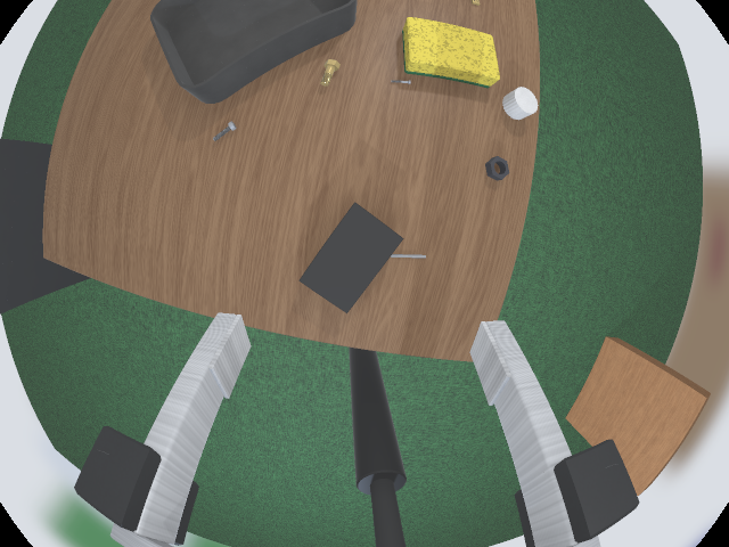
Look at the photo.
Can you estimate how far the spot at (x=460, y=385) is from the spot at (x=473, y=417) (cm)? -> 33.8 centimeters.
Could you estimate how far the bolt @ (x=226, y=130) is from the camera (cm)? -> 24.8 centimeters.
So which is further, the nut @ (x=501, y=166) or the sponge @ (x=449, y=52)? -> The nut.
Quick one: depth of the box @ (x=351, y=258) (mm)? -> 261 millimeters.
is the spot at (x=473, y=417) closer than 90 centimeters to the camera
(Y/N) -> N.
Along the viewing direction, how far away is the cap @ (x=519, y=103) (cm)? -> 24.1 centimeters.
